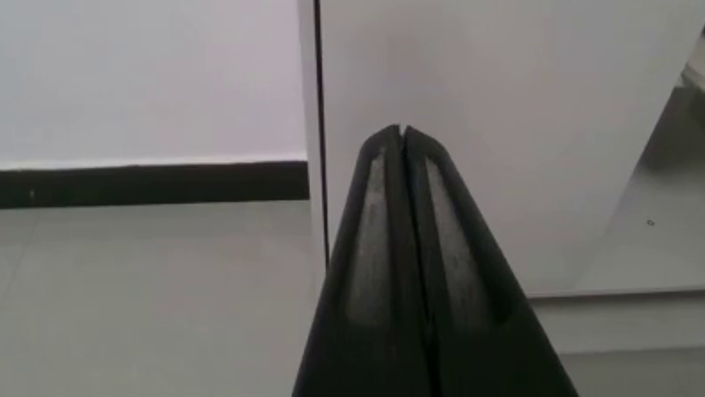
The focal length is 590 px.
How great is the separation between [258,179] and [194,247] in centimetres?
8.5

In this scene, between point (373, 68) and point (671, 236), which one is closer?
point (373, 68)

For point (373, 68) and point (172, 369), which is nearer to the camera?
point (373, 68)

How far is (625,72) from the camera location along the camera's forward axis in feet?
0.87

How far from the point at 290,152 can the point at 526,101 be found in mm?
293

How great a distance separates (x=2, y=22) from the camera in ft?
1.40

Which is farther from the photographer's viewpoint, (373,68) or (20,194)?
(20,194)

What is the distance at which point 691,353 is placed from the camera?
494 millimetres

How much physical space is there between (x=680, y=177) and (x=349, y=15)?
36.0 centimetres

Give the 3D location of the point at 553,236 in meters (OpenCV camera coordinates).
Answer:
(0.121, 0.023, 0.352)

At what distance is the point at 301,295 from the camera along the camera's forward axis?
0.51 meters

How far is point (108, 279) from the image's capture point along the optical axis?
1.676ft

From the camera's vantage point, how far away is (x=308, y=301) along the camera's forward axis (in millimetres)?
504

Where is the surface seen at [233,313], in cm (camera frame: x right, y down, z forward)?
(-10.1, 9.7, 49.4)

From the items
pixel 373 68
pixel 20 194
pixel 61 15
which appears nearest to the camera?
pixel 373 68

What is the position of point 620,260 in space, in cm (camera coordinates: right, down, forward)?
(19.3, 4.4, 42.0)

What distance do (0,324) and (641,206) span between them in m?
0.53

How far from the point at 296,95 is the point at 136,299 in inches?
8.72

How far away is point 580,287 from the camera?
1.319 ft

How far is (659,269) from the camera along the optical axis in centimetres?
42.1

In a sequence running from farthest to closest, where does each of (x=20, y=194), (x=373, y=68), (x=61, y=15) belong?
(x=20, y=194)
(x=61, y=15)
(x=373, y=68)

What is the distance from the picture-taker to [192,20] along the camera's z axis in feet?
1.42

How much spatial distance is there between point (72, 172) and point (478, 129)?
0.40 meters
